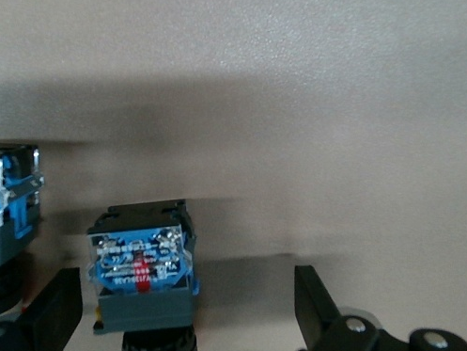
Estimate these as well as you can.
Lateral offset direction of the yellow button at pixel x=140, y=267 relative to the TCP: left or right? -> Left
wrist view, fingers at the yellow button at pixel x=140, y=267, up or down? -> Up
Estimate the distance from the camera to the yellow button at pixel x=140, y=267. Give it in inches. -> Around 5.1 in
